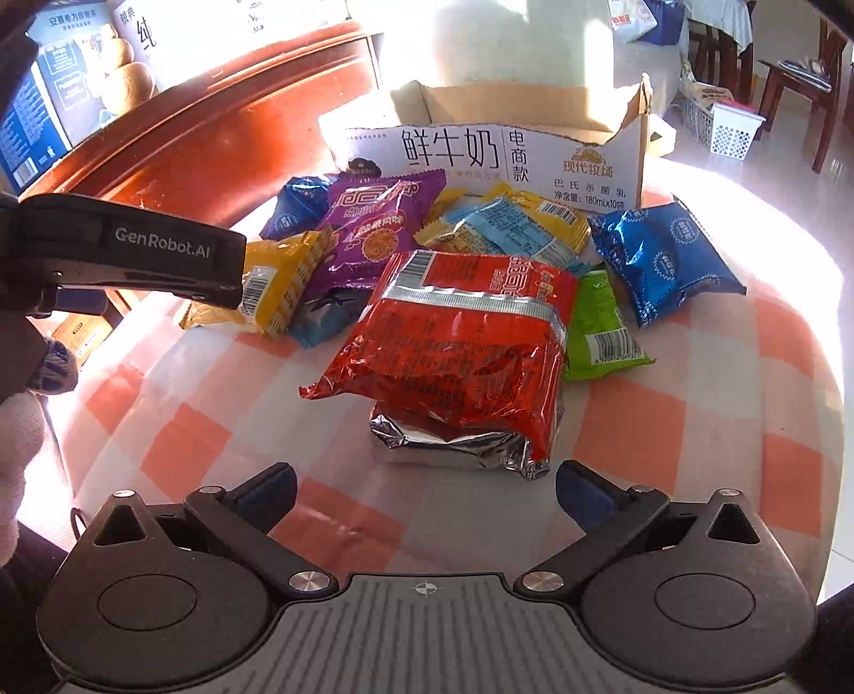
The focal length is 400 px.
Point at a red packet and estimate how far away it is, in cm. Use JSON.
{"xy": [458, 341], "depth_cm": 15.0}
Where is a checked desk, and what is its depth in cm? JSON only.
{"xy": [720, 427], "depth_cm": 17.8}
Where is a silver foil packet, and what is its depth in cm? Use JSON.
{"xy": [454, 443], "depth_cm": 15.2}
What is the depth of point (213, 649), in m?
0.037
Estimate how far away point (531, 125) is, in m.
0.401
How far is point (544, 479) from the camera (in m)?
0.175
